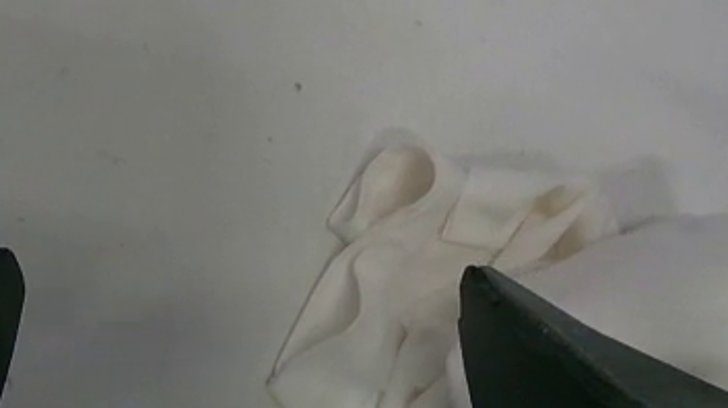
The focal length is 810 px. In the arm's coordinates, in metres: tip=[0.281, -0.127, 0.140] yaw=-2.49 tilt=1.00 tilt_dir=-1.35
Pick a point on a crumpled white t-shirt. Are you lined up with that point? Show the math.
Crumpled white t-shirt: at (407, 343)
Going straight down, the gripper lands at: (34, 233)
Gap right in the picture: about 0.154 m
Gap up in the picture: about -0.050 m
Picture right, in the arm's axes = (cos(yaw), sin(yaw)) = (cos(-2.49), sin(-2.49)) = (-0.795, -0.606)
Picture up, in the arm's axes = (-sin(yaw), cos(yaw)) = (0.606, -0.795)
Move = gap right * picture right + gap up * picture up = 0.154 * (-0.795, -0.606) + (-0.050) * (0.606, -0.795) = (-0.153, -0.054) m
Target = tip + move = (0.281, -0.127) + (-0.153, -0.054) = (0.128, -0.181) m
Length of the move = sqrt((-0.153)^2 + (-0.054)^2) = 0.162 m
Lined up (within 0.02 m)? 0.162 >= 0.02, so no
